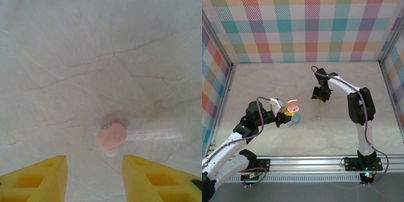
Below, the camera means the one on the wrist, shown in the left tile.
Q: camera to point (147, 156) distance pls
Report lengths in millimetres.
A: Roughly 124 millimetres
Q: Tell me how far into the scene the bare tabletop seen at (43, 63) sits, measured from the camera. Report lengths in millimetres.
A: Roughly 113 millimetres
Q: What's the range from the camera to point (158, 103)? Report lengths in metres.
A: Roughly 0.106 metres
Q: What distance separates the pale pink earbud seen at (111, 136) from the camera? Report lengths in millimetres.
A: Roughly 113 millimetres
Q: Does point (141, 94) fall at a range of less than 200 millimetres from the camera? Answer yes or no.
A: Yes
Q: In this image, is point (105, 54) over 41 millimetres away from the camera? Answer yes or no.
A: Yes
